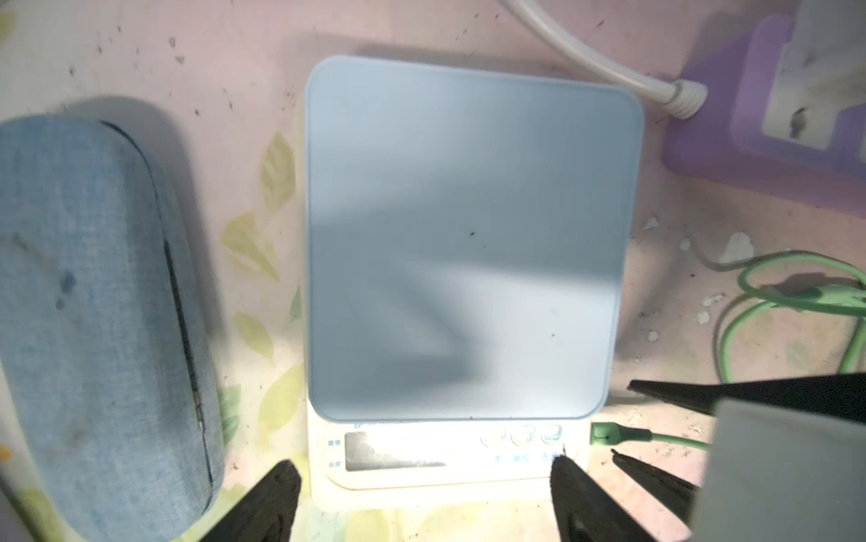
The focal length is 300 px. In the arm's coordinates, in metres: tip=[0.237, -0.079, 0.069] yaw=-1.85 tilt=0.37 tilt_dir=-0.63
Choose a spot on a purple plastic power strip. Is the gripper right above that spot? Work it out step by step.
Purple plastic power strip: at (717, 145)
Where the gripper would land: (414, 415)
Offset right in the picture ~ 0.132 m
Offset up in the picture ~ 0.103 m
Picture right, in the arm's axes = (cos(yaw), sin(yaw)) = (cos(-1.85), sin(-1.85)) = (-0.276, -0.961)
Picture up, in the arm's axes = (-sin(yaw), cos(yaw)) = (0.961, -0.276)
Move = offset right * picture right + offset up * picture up = 0.132 * (-0.276, -0.961) + 0.103 * (0.961, -0.276) = (0.063, -0.155) m
Goal = tip + move = (0.237, -0.079) + (0.063, -0.155) = (0.300, -0.234) m
Length of the move = sqrt(0.063**2 + (-0.155)**2) = 0.167 m
Lined up (within 0.02 m)? 0.167 >= 0.02, so no
